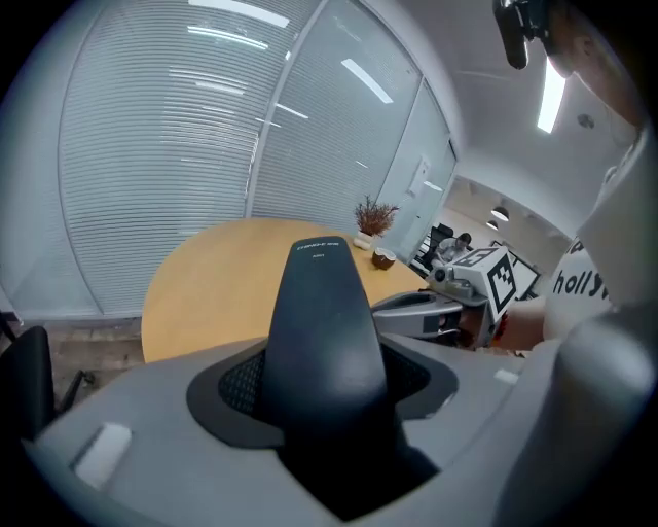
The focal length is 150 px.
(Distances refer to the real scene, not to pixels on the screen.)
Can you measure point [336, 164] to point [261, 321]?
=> Around 105.4 centimeters, point to point.
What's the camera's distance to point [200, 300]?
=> Its depth is about 24.4 centimeters.
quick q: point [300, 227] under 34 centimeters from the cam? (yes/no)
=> no
